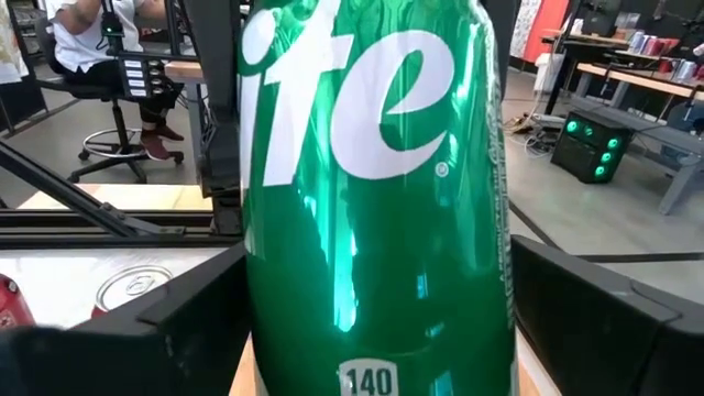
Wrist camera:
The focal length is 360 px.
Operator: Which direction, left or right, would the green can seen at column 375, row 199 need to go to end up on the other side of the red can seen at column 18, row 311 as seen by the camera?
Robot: left
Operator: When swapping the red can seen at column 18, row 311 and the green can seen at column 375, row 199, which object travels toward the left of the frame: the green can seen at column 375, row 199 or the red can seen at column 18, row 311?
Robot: the green can
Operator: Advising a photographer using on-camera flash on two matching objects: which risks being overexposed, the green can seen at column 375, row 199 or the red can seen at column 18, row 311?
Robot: the green can
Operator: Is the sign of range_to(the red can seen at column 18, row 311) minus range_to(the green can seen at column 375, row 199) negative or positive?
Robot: positive
